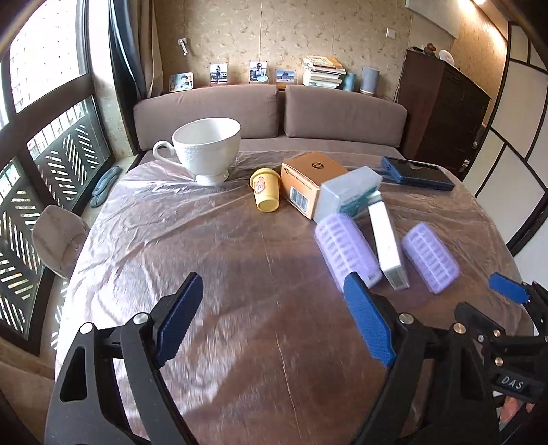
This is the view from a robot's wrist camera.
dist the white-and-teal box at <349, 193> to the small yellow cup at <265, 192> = 8.8 cm
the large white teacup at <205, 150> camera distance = 20.8 cm
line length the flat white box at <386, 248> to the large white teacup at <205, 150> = 20.1 cm
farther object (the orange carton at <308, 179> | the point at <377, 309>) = The orange carton at <308, 179>
